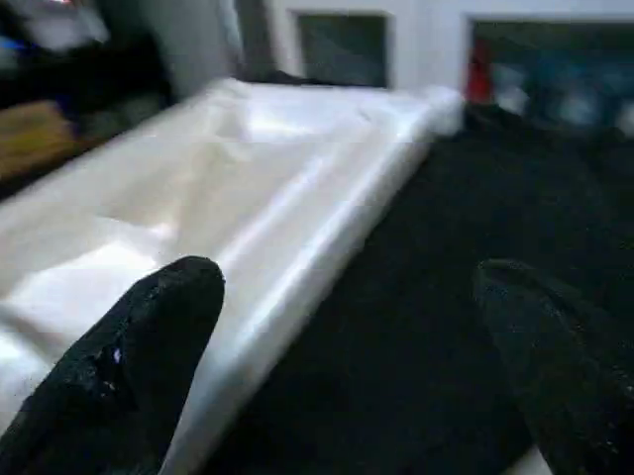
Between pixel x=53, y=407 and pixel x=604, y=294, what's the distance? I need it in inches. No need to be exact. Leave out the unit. 12
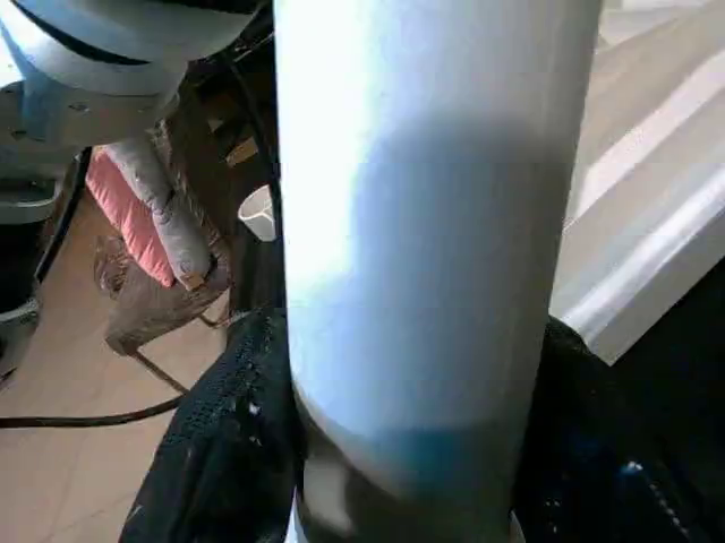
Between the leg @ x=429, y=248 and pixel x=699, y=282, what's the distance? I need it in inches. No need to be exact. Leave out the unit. 8
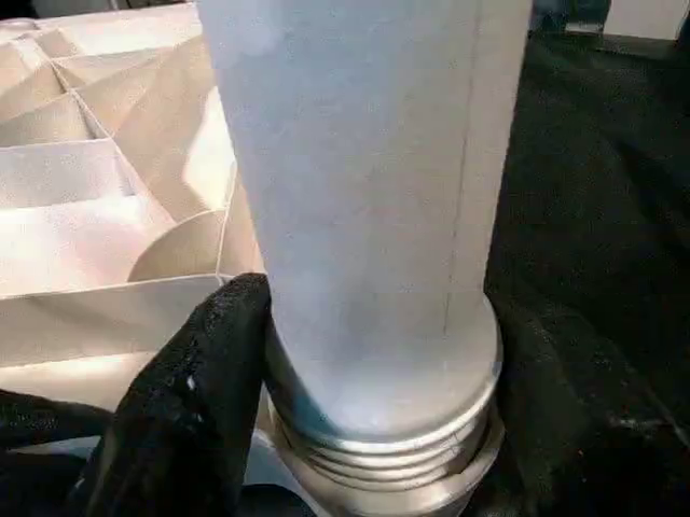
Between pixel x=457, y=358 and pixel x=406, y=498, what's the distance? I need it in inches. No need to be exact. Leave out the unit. 1
